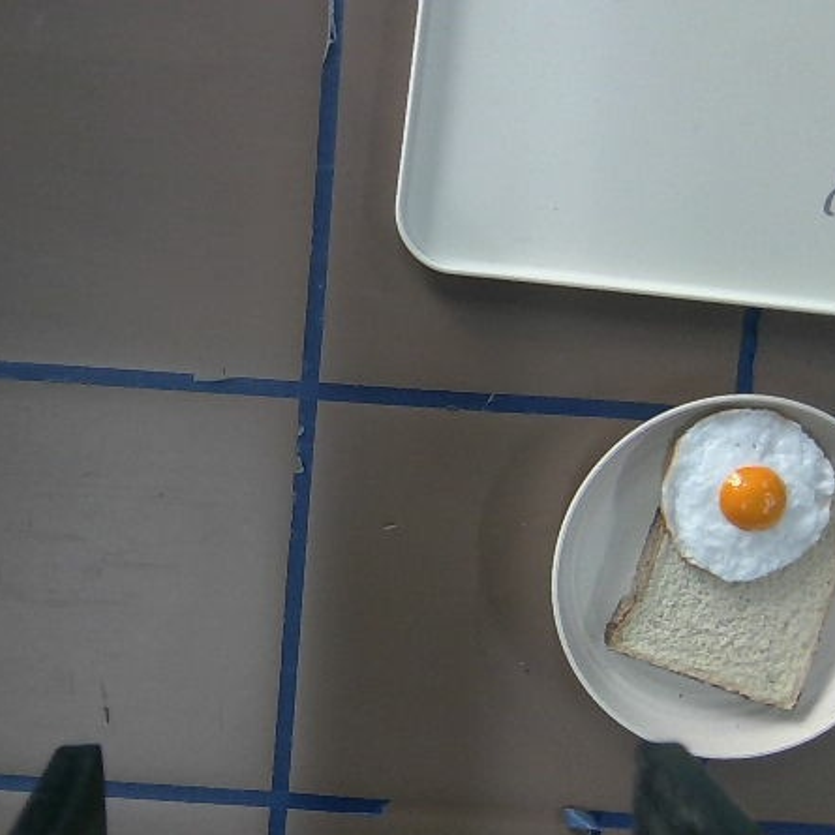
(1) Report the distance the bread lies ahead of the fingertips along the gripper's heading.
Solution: 0.305 metres
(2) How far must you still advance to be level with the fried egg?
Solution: 0.293 metres
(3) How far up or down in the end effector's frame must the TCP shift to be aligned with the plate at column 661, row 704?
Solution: 0.117 metres down
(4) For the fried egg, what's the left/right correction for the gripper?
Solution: 0.224 metres right
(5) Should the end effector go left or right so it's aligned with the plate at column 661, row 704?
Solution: right
